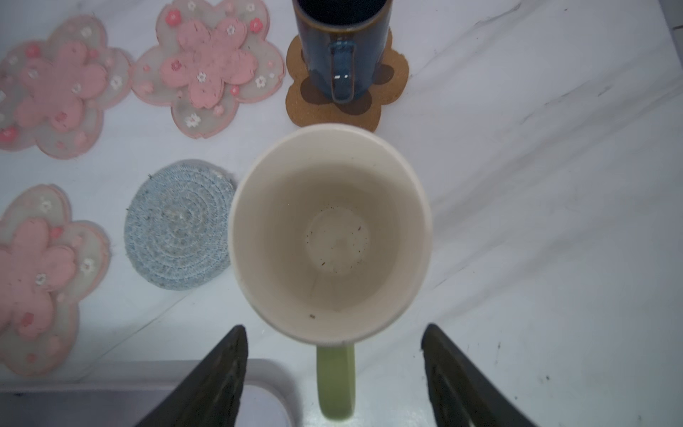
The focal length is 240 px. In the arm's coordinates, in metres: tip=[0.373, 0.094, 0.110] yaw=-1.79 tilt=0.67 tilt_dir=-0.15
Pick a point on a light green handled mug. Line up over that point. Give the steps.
Light green handled mug: at (329, 228)
Spot straight below the gripper: (329, 338)
Offset right in the image: about -0.005 m
Offset up in the image: about 0.049 m
Image right, in the arm's axes = (cos(yaw), sin(yaw)) = (cos(-1.79), sin(-1.79)) = (-0.217, -0.976)
Image up, in the arm's axes = (-sin(yaw), cos(yaw)) = (0.976, -0.217)
Move = offset right * image right + offset up * image up = -0.005 * (-0.217, -0.976) + 0.049 * (0.976, -0.217) = (0.049, -0.006) m
New position = tip + move = (0.373, 0.094) + (0.049, -0.006) = (0.422, 0.088) m
Length of the move = sqrt(0.049^2 + (-0.006)^2) = 0.049 m
Lined up before moving (within 0.02 m)? 0.049 >= 0.02, so no
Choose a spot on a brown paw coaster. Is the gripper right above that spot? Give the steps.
Brown paw coaster: at (391, 70)
Spot straight below the gripper: (329, 338)
Offset right in the image: about 0.055 m
Offset up in the image: about 0.187 m
Image right, in the arm's axes = (cos(yaw), sin(yaw)) = (cos(-1.79), sin(-1.79)) = (-0.217, -0.976)
Image up, in the arm's axes = (-sin(yaw), cos(yaw)) = (0.976, -0.217)
Move = offset right * image right + offset up * image up = 0.055 * (-0.217, -0.976) + 0.187 * (0.976, -0.217) = (0.171, -0.094) m
New position = tip + move = (0.373, 0.094) + (0.171, -0.094) = (0.544, 0.000) m
Length of the move = sqrt(0.171^2 + (-0.094)^2) = 0.195 m
Lined up (within 0.02 m)? 0.195 >= 0.02, so no
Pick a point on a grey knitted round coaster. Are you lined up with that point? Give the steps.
Grey knitted round coaster: at (177, 225)
Spot straight below the gripper: (329, 338)
Offset right in the image: about -0.139 m
Offset up in the image: about 0.055 m
Image right, in the arm's axes = (cos(yaw), sin(yaw)) = (cos(-1.79), sin(-1.79)) = (-0.217, -0.976)
Image up, in the arm's axes = (-sin(yaw), cos(yaw)) = (0.976, -0.217)
Move = offset right * image right + offset up * image up = -0.139 * (-0.217, -0.976) + 0.055 * (0.976, -0.217) = (0.084, 0.124) m
New position = tip + move = (0.373, 0.094) + (0.084, 0.124) = (0.457, 0.218) m
Length of the move = sqrt(0.084^2 + 0.124^2) = 0.150 m
Lined up (within 0.02 m)? 0.150 >= 0.02, so no
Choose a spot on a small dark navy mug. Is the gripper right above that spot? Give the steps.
Small dark navy mug: at (342, 45)
Spot straight below the gripper: (329, 338)
Offset right in the image: about 0.008 m
Offset up in the image: about 0.147 m
Image right, in the arm's axes = (cos(yaw), sin(yaw)) = (cos(-1.79), sin(-1.79)) = (-0.217, -0.976)
Image up, in the arm's axes = (-sin(yaw), cos(yaw)) = (0.976, -0.217)
Move = offset right * image right + offset up * image up = 0.008 * (-0.217, -0.976) + 0.147 * (0.976, -0.217) = (0.142, -0.040) m
New position = tip + move = (0.373, 0.094) + (0.142, -0.040) = (0.515, 0.054) m
Length of the move = sqrt(0.142^2 + (-0.040)^2) = 0.148 m
Lined up (within 0.02 m)? 0.148 >= 0.02, so no
